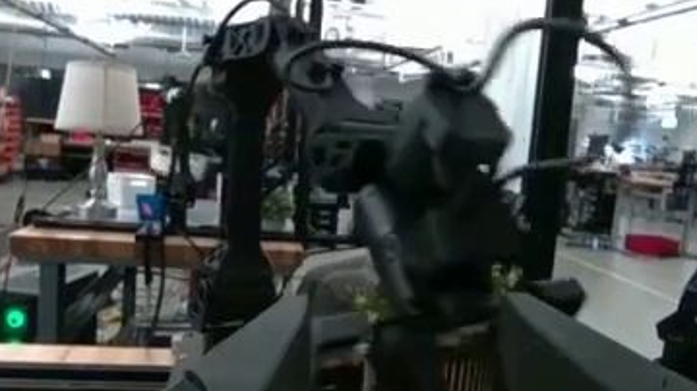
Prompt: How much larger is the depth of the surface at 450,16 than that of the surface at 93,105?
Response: 2.74 m

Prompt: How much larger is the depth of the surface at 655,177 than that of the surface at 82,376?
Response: 4.35 m

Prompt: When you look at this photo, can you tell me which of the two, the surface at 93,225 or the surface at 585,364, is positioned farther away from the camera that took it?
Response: the surface at 93,225

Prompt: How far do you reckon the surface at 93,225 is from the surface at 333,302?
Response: 1.35 m

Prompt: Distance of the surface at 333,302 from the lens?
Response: 0.68 m

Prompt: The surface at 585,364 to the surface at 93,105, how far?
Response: 2.10 m

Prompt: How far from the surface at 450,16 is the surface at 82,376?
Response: 4.42 m

